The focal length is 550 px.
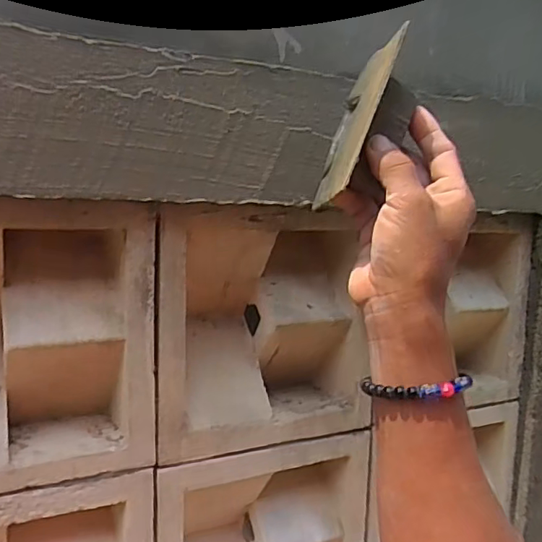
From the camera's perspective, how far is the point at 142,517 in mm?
419

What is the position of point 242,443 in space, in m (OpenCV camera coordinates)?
(-0.023, 0.140, 0.451)

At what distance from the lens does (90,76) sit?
0.354 meters

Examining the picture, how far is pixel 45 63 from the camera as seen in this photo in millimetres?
341

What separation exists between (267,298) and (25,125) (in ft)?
0.744

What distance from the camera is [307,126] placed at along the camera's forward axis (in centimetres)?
42.8

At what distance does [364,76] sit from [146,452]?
12.36 inches

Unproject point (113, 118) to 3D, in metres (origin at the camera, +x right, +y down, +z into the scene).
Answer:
(-0.103, -0.100, 0.364)

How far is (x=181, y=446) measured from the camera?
42.5cm

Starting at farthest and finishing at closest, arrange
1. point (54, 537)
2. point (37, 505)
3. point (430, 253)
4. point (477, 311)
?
point (477, 311), point (54, 537), point (37, 505), point (430, 253)

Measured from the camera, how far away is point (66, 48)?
0.346m

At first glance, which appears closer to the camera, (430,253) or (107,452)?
(430,253)

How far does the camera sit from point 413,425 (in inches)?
12.85

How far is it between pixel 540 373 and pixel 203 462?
0.370 m

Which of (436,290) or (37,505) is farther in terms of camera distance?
(37,505)

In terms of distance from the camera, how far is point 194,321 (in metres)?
0.485

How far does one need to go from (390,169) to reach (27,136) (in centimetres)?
22.5

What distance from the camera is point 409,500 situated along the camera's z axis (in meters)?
0.324

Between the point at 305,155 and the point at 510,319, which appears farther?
the point at 510,319

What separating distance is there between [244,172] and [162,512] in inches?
10.45

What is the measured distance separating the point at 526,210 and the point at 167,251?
0.364m

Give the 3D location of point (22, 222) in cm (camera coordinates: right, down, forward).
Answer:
(-16.1, -3.2, 35.9)

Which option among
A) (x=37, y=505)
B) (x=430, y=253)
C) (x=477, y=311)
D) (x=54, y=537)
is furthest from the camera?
(x=477, y=311)
